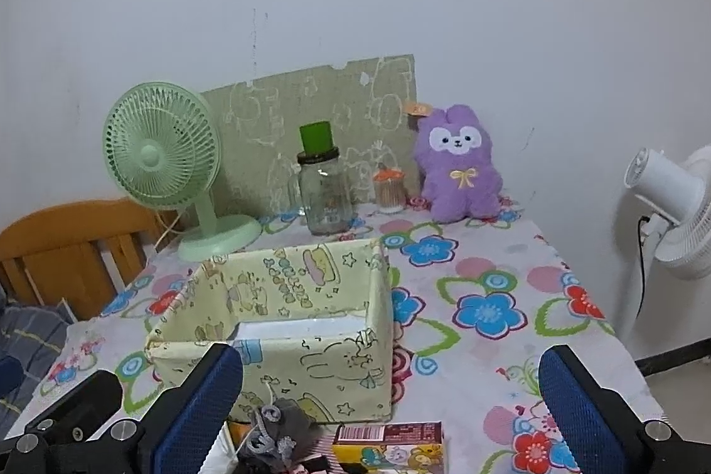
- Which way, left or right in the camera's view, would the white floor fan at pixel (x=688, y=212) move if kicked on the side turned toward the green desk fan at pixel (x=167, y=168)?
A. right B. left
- A
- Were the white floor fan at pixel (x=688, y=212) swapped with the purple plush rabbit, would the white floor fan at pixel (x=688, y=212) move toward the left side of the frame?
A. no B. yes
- B
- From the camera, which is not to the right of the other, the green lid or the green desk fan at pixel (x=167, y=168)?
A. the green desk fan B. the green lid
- A
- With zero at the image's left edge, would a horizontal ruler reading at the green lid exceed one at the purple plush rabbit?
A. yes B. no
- B
